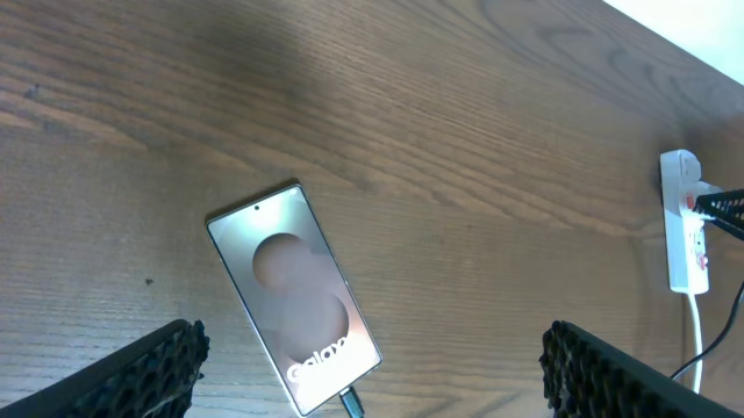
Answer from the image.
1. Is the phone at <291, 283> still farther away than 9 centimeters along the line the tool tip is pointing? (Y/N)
Y
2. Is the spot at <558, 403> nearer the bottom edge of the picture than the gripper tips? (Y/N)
Y
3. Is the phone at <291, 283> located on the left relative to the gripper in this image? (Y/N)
Y
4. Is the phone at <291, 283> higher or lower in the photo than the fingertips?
higher
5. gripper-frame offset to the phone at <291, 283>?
left by 6.4 centimeters, then down by 10.6 centimeters, then forward by 16.4 centimeters
